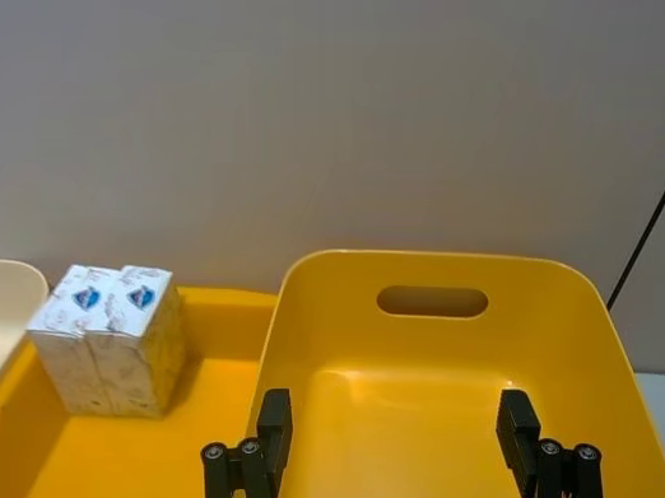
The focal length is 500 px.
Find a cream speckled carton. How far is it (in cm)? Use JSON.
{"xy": [135, 336], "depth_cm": 30.5}
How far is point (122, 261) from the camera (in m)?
0.377
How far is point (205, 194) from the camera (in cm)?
32.8
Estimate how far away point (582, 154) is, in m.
0.289
